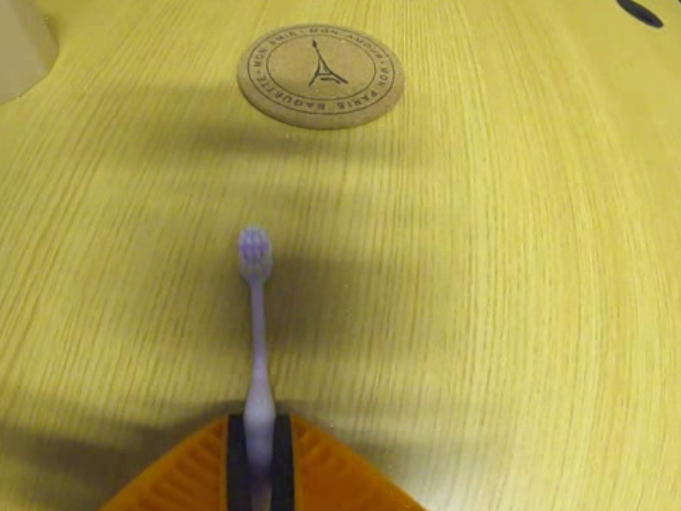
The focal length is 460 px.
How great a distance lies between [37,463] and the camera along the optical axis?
0.136m

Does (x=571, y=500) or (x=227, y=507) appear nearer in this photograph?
(x=227, y=507)

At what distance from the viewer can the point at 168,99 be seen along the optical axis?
22.1 cm

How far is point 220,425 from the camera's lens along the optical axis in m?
0.135

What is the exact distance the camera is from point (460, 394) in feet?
0.560

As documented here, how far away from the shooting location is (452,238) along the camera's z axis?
0.200 meters

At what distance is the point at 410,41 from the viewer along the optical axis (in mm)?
260

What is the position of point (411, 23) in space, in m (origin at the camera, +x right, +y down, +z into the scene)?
(0.057, -0.176, 0.270)

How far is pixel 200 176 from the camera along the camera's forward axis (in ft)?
0.659

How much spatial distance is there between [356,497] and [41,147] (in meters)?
0.238

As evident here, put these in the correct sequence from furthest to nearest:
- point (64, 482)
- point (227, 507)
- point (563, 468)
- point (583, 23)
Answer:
point (583, 23)
point (563, 468)
point (64, 482)
point (227, 507)

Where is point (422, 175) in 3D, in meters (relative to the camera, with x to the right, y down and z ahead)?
(0.041, -0.043, 0.213)

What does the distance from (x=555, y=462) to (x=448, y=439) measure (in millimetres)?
55

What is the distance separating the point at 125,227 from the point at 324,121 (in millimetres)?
115

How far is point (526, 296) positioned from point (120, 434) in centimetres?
18.2

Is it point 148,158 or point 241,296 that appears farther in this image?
point 148,158

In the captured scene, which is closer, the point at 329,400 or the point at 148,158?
the point at 329,400

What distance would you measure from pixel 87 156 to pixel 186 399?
14.6 centimetres

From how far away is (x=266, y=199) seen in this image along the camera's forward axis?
0.199 metres

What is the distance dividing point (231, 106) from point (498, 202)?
0.148 metres

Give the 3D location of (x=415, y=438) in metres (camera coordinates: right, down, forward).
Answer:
(0.032, 0.080, 0.162)

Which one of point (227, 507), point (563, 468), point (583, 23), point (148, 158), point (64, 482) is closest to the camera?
point (227, 507)

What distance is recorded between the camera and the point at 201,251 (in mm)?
185
